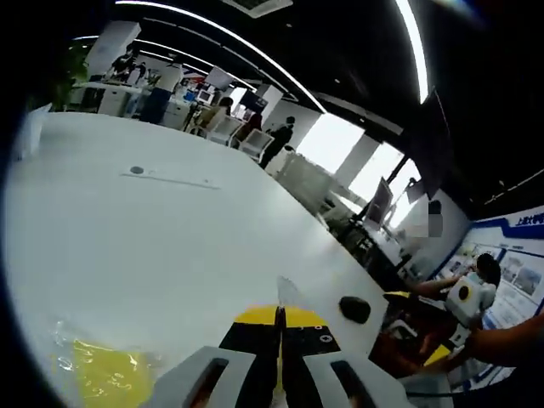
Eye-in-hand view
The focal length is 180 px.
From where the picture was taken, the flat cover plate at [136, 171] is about 0.32 meters away.
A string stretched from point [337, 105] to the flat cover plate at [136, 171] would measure 5.31 meters.
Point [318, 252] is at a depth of 0.54 meters.
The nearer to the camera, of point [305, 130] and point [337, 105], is point [337, 105].
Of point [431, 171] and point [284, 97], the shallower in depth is point [431, 171].
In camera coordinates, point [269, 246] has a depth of 0.41 meters.
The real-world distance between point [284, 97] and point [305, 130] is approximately 1.75 meters.
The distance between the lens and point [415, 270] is 3.03 meters.
